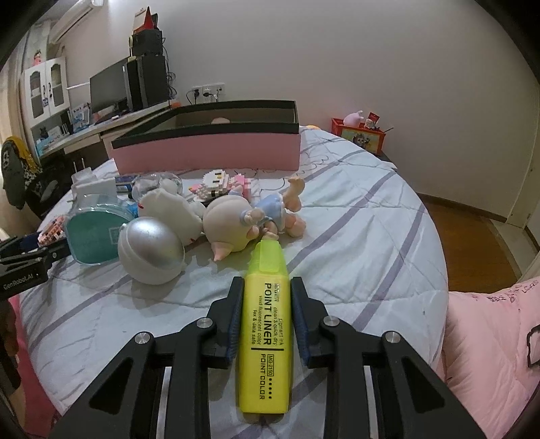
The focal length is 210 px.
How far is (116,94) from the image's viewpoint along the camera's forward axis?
986mm

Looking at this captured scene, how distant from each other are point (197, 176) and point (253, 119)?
24.0cm

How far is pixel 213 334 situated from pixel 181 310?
0.151 ft

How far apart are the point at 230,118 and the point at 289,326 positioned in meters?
0.428

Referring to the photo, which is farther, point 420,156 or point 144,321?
point 420,156

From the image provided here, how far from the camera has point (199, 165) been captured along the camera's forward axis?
0.246 metres

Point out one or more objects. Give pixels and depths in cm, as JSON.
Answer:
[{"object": "silver ball", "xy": [151, 250], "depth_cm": 10.7}, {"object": "yellow highlighter", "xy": [265, 331], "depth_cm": 8.5}, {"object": "pink box", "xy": [209, 152], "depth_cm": 23.3}, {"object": "pig figurine", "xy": [236, 226], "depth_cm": 12.8}]

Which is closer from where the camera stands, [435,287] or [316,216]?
[435,287]

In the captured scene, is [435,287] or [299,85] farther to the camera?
[299,85]

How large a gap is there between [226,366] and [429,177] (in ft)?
6.388

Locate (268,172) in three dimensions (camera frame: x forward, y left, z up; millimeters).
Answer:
(233, -3, 68)

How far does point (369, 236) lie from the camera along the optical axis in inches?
5.85

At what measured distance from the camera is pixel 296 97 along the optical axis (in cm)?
113.4

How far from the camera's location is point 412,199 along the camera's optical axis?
0.195 meters

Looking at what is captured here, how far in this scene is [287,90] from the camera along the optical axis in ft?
3.634

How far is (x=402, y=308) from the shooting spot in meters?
0.101

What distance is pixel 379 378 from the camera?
52mm

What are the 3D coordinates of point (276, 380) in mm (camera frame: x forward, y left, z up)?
(72, -5, -63)
